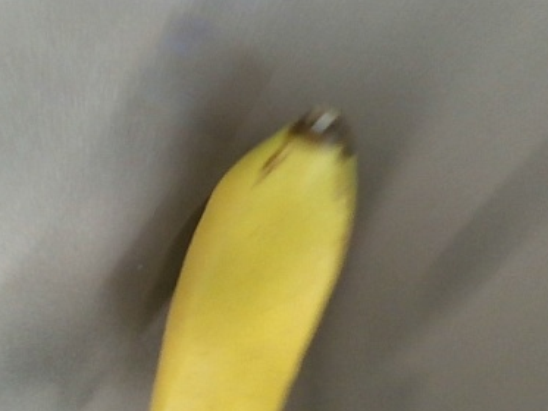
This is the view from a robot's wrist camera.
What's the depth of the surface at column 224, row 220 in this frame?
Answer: 13.4 centimeters
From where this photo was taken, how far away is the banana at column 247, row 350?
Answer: 13.2 centimeters
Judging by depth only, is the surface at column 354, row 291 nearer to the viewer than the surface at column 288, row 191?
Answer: no
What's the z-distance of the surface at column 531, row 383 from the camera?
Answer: 18.6 centimeters
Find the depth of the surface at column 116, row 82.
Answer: 14.4 centimeters
